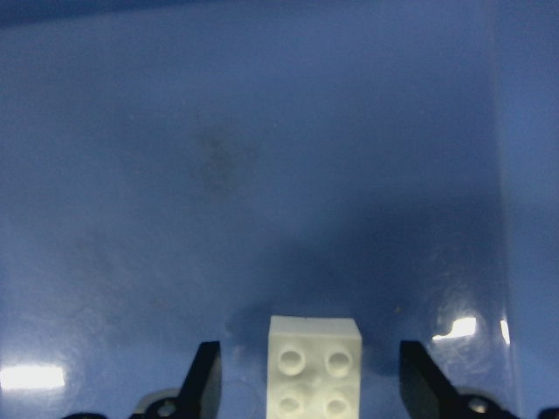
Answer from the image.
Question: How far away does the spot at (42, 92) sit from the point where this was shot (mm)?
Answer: approximately 159 millimeters

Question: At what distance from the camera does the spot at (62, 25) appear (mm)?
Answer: approximately 157 millimeters

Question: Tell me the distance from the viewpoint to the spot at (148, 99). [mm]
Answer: approximately 158 millimeters

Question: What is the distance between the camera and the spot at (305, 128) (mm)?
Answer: approximately 156 millimeters

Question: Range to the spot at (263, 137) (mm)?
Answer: approximately 157 millimeters

